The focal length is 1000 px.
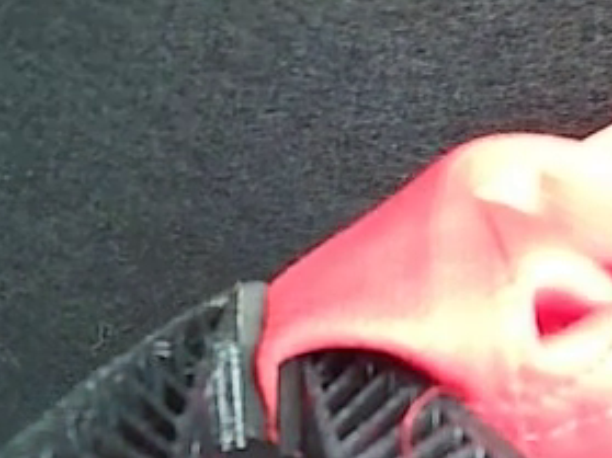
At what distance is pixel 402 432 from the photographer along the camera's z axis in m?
0.104

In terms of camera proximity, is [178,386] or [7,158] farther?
[7,158]

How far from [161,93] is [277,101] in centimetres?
2.5

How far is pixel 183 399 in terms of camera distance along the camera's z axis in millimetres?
111

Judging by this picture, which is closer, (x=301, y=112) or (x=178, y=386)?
(x=178, y=386)

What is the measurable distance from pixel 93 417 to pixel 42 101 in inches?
4.92

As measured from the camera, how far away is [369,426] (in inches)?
4.17

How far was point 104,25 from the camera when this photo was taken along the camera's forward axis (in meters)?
0.209

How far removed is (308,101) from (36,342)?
0.284ft

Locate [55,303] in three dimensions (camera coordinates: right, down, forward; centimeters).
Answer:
(-5.7, 1.7, 23.4)

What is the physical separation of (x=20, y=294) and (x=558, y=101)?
12.9 centimetres

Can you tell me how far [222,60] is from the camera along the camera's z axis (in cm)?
21.1

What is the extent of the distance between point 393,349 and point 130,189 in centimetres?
12.0

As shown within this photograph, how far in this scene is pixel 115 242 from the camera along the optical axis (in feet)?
0.749

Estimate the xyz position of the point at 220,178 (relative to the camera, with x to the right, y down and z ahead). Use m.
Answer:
(-0.019, -0.011, 0.221)

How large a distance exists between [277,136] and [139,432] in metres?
0.120

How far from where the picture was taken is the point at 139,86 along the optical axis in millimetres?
214

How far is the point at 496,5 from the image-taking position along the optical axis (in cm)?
20.3

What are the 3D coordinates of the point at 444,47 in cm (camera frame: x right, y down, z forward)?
(2.9, -3.8, 20.7)

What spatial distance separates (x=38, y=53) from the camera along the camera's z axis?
21.1 centimetres
